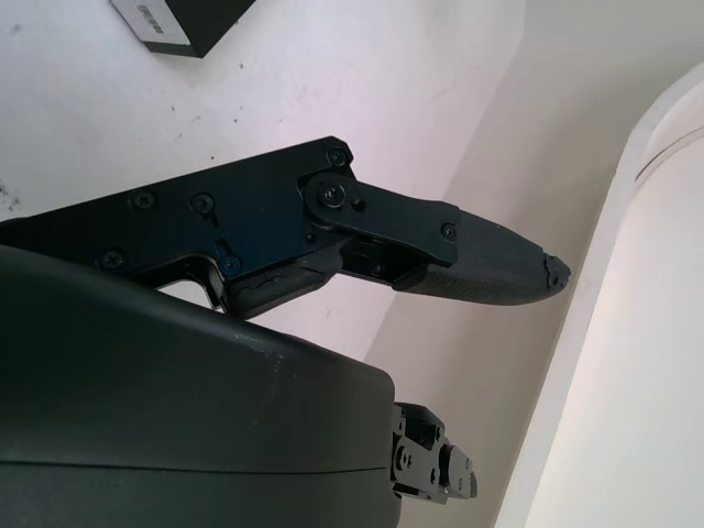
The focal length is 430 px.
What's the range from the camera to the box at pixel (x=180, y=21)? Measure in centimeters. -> Its depth is about 19.7cm.
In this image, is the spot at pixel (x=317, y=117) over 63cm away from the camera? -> No
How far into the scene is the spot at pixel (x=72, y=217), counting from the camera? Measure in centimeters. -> I'd estimate 6.8cm.
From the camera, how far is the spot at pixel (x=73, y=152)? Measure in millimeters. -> Looks like 208mm.
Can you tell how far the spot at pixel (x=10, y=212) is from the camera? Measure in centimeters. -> That's 19.4cm.
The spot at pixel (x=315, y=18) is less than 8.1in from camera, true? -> No
